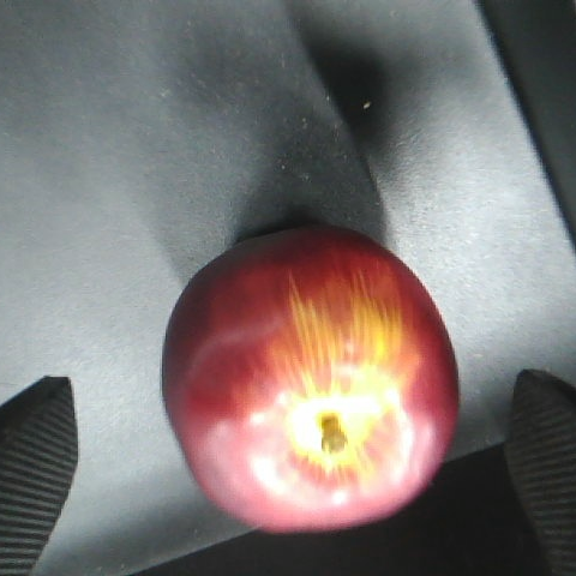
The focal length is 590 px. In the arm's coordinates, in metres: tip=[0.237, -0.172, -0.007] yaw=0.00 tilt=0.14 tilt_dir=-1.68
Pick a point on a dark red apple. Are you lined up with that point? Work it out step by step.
Dark red apple: pixel (312, 379)
Spot straight below the gripper: (295, 410)
Error right in the picture ~ 0.004 m
Error up in the picture ~ 0.006 m
Picture right, in the arm's axes = (cos(yaw), sin(yaw)) = (cos(0.00), sin(0.00)) = (1.000, 0.000)
Picture up, in the arm's axes = (-sin(yaw), cos(yaw)) = (0.000, 1.000)
Move = error right * picture right + error up * picture up = 0.004 * (1.000, 0.000) + 0.006 * (0.000, 1.000) = (0.004, 0.006) m
Target = tip + move = (0.237, -0.172) + (0.004, 0.006) = (0.241, -0.166) m
Length of the move = sqrt(0.004**2 + 0.006**2) = 0.007 m
Lined up (within 0.02 m)? 0.007 < 0.02, so yes
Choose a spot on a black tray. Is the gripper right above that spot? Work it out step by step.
Black tray: pixel (88, 181)
Spot straight below the gripper: (295, 410)
Error right in the picture ~ -0.062 m
Error up in the picture ~ 0.020 m
Picture right, in the arm's axes = (cos(yaw), sin(yaw)) = (cos(0.00), sin(0.00)) = (1.000, 0.000)
Picture up, in the arm's axes = (-sin(yaw), cos(yaw)) = (0.000, 1.000)
Move = error right * picture right + error up * picture up = -0.062 * (1.000, 0.000) + 0.020 * (0.000, 1.000) = (-0.062, 0.020) m
Target = tip + move = (0.237, -0.172) + (-0.062, 0.020) = (0.175, -0.152) m
Length of the move = sqrt((-0.062)**2 + 0.020**2) = 0.065 m
Lined up (within 0.02 m)? 0.065 >= 0.02, so no
